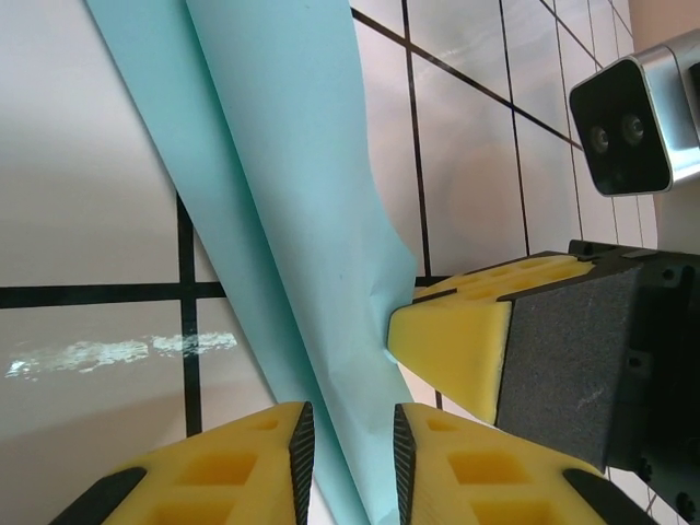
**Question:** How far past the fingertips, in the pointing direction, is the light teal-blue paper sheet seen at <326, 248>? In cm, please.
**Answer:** 4.6 cm forward.

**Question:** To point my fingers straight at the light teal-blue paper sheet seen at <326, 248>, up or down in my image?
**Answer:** I'd say up.

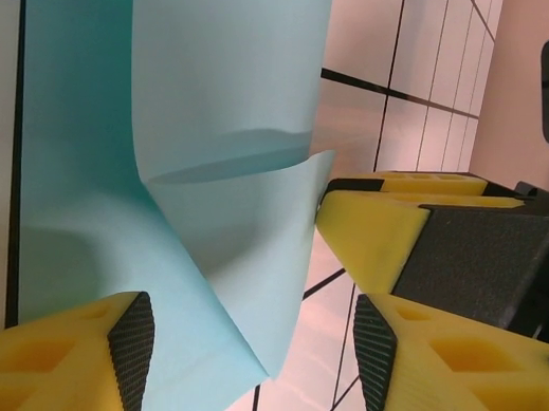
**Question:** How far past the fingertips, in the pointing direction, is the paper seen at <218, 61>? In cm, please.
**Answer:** 4.7 cm forward.

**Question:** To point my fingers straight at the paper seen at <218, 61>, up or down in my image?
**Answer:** I'd say up.

